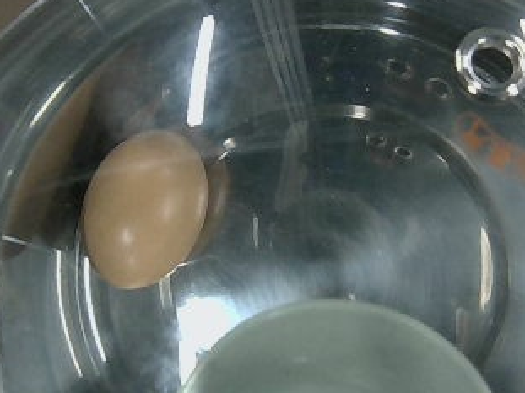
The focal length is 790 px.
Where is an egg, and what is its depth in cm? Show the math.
Pixel: (147, 196)
Endpoints: (146, 132), (146, 285)
Span in pixels = 285 - 132 = 153 px
Real span ≈ 5.5 cm
Depth = focal length · real span / span in pixels = 790 · 5.5 / 153 = 28.4 cm
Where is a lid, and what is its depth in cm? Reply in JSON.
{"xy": [473, 201], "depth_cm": 28.5}
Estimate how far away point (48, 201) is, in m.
0.248
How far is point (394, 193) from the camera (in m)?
0.291
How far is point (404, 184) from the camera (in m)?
0.290
